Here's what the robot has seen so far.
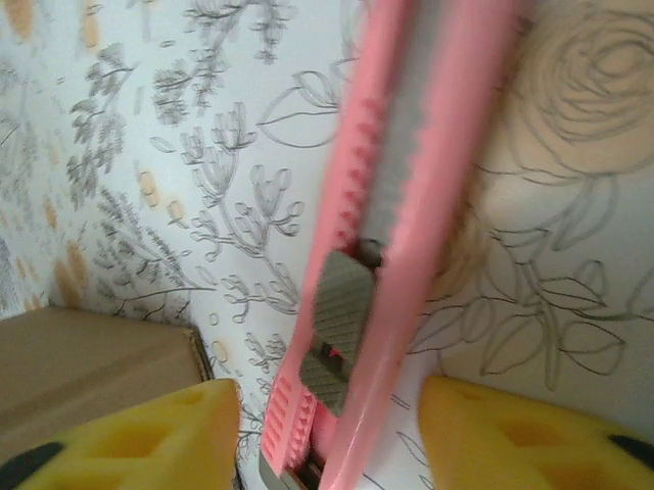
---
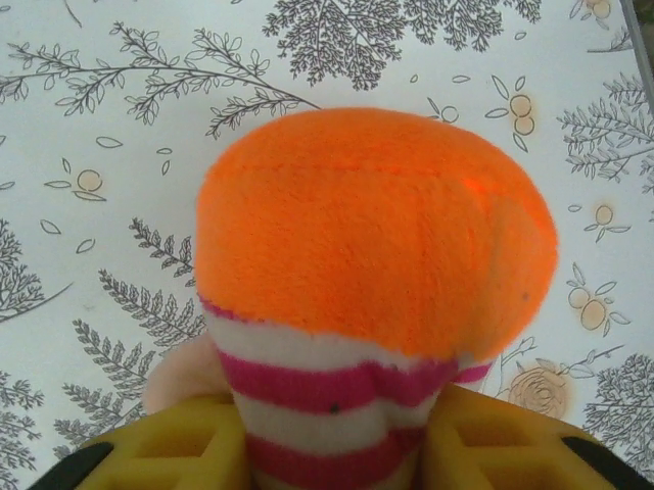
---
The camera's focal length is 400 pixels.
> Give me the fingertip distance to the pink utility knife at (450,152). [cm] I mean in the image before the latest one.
Approximately 6.1 centimetres.
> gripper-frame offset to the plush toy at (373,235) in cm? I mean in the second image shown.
Right: 0.6 centimetres, then up: 4.6 centimetres, then back: 1.2 centimetres.
